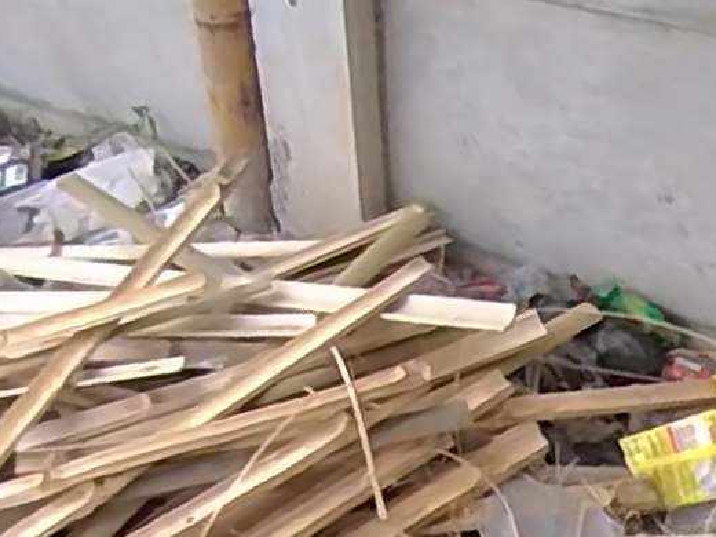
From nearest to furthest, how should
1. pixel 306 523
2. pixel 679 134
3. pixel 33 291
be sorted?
pixel 306 523, pixel 679 134, pixel 33 291

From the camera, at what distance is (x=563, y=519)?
105.0cm

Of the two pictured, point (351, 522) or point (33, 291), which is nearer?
point (351, 522)

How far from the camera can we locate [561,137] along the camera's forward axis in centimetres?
122.5

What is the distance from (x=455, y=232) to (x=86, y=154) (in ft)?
2.096

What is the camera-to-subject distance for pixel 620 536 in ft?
3.390

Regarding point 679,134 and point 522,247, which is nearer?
point 679,134

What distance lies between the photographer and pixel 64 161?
166.0 cm

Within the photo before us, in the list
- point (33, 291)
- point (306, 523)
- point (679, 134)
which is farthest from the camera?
point (33, 291)

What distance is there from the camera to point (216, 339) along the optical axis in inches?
46.36

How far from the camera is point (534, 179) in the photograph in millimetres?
1259

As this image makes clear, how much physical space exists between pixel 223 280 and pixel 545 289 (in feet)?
1.475

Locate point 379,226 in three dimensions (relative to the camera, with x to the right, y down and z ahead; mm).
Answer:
(29, -57, 1353)

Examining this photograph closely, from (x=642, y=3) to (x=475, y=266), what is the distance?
1.433 feet

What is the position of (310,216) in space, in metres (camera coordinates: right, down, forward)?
(-0.069, -0.076, 1.471)

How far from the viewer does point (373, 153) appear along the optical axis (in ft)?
4.567

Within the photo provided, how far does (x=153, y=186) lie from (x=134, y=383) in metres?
0.497

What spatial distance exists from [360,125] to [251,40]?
0.605 ft

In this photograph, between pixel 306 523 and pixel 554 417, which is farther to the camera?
pixel 554 417

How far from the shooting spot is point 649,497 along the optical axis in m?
1.094

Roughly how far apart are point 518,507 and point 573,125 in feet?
1.512

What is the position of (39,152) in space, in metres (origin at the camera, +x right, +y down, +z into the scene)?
(-0.528, -0.193, 1.686)

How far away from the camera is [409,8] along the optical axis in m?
1.222
